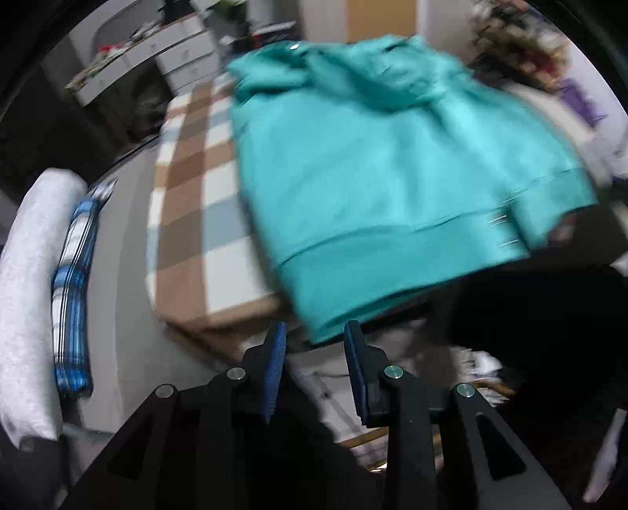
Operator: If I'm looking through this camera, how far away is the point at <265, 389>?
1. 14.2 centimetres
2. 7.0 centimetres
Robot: 2
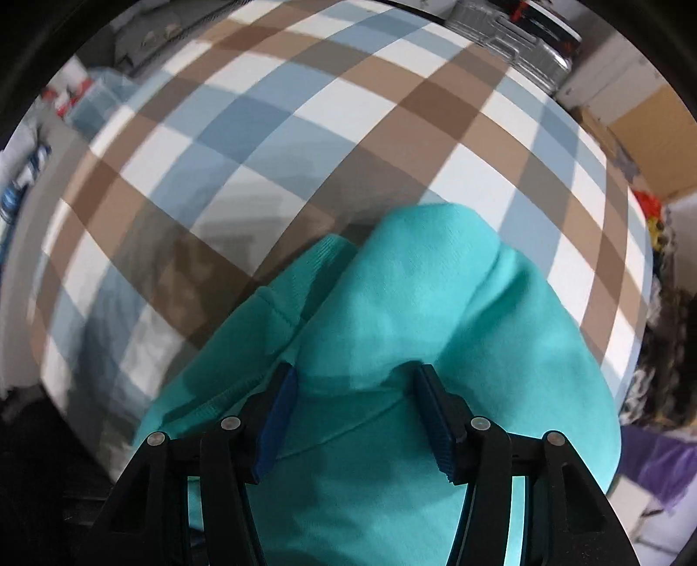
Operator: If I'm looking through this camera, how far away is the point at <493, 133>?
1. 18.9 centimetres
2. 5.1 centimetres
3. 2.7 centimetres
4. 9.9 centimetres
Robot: 1
